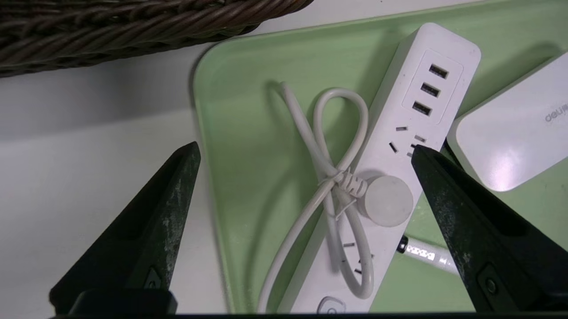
(1) Is the dark wicker basket or is the power strip the farther one from the camera?
Solution: the power strip
(2) How wide must the gripper open to fit around the round plug?
Solution: 1.2 in
(3) Roughly how far is the dark wicker basket at (146, 36) from the round plug at (388, 200) in the actual scene?
Solution: 6.1 in
